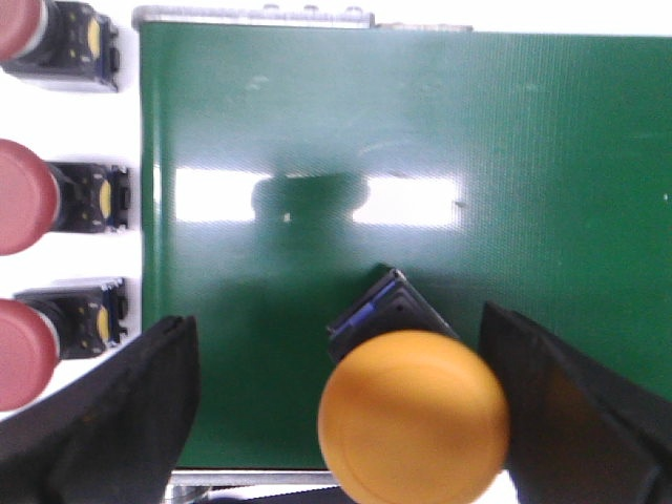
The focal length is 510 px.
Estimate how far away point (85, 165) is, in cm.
20.4
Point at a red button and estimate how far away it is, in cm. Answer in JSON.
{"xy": [28, 193], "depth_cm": 16.7}
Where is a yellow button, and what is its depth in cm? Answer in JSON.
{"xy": [414, 415], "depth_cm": 10.6}
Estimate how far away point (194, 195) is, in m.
0.174
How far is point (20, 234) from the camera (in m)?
0.168
